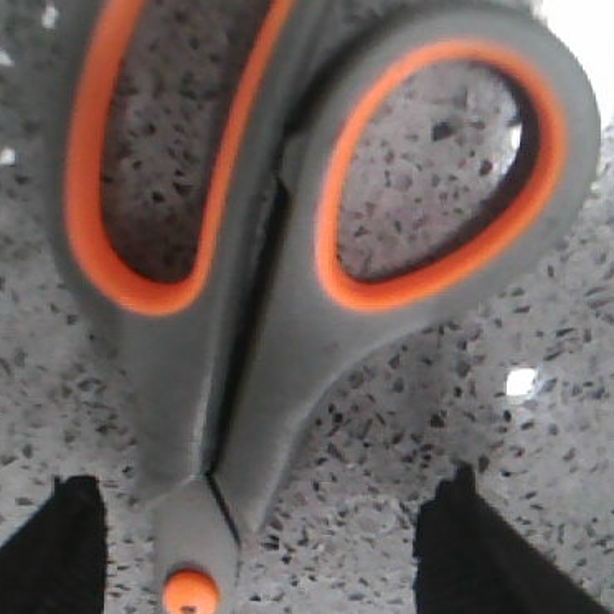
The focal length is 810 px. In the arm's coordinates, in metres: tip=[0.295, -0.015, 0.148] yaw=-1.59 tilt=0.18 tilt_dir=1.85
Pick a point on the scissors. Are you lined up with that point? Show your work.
Scissors: pixel (283, 259)
Going straight down, the gripper lands at: (286, 447)
Gap right in the picture ≈ -0.002 m
Gap up in the picture ≈ 0.033 m
Picture right, in the arm's axes = (cos(yaw), sin(yaw)) = (cos(-1.59), sin(-1.59)) = (-0.019, -1.000)
Picture up, in the arm's axes = (-sin(yaw), cos(yaw)) = (1.000, -0.019)
Move = gap right × picture right + gap up × picture up = -0.002 × (-0.019, -1.000) + 0.033 × (1.000, -0.019) = (0.033, 0.001) m
New position = tip + move = (0.295, -0.015) + (0.033, 0.001) = (0.328, -0.014) m
Length of the move = √(0.033² + 0.001²) = 0.033 m
Lined up (within 0.02 m)? 0.033 ≥ 0.02, so no
